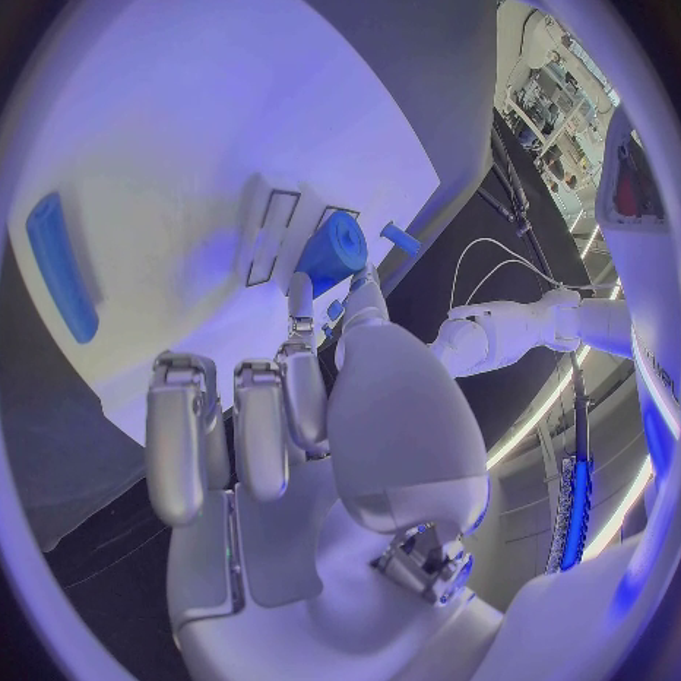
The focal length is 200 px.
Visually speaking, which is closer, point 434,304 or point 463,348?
point 463,348

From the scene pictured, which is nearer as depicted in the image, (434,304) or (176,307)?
(176,307)

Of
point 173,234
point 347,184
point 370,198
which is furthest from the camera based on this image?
point 370,198

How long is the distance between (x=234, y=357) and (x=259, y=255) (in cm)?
12.7

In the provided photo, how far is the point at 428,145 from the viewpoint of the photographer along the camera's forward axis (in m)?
0.151

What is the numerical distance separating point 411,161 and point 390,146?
0.155ft

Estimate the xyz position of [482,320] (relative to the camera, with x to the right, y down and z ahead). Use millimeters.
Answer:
(282, -31, 332)

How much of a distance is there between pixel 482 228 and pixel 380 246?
547 millimetres

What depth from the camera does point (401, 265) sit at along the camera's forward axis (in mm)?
517

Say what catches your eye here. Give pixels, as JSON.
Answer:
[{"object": "long blue bar", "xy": [62, 266]}]

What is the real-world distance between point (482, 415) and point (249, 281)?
1.268m

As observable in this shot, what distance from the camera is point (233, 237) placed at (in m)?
0.093

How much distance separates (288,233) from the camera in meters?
0.107

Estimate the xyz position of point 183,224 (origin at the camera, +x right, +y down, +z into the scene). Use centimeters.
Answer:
(-6.9, -4.1, 6.5)

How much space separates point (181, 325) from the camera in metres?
0.105

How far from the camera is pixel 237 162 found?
6.5cm

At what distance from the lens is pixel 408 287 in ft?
2.455

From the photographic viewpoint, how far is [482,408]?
0.930 metres
